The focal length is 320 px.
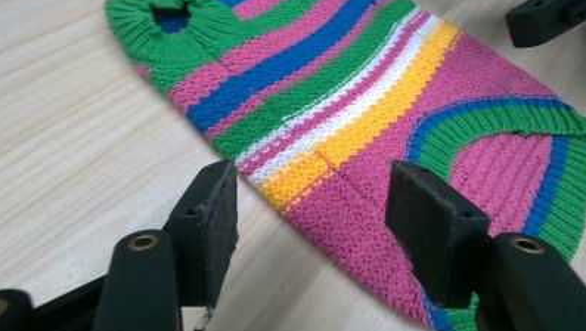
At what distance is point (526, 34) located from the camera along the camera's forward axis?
0.155 metres

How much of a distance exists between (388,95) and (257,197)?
8.9cm

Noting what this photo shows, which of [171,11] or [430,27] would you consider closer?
[171,11]

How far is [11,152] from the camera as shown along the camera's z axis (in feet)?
0.429

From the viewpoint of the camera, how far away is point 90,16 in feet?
0.561

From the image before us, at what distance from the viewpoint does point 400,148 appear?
0.157 metres

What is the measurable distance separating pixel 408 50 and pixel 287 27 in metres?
0.072

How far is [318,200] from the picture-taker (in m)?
0.137

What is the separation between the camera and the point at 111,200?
0.422 feet

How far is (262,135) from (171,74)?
54mm

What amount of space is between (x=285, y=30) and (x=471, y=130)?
11.5 centimetres

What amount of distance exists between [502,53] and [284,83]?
15.2 cm

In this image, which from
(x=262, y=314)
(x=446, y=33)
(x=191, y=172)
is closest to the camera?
(x=262, y=314)

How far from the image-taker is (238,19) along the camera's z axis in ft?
0.585

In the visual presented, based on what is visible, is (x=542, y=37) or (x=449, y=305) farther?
(x=542, y=37)

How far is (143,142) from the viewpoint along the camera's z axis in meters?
0.143

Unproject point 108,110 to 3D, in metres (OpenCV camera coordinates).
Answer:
(-0.087, -0.026, 0.147)

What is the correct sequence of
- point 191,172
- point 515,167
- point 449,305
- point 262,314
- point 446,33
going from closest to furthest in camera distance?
point 449,305 → point 262,314 → point 191,172 → point 515,167 → point 446,33

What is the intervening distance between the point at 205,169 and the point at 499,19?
0.241 metres

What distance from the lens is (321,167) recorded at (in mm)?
143

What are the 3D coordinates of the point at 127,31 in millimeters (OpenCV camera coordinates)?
(-82, -67, 155)

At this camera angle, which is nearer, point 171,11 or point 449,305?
point 449,305

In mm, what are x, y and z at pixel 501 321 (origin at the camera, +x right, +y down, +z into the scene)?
(40, 30, 63)
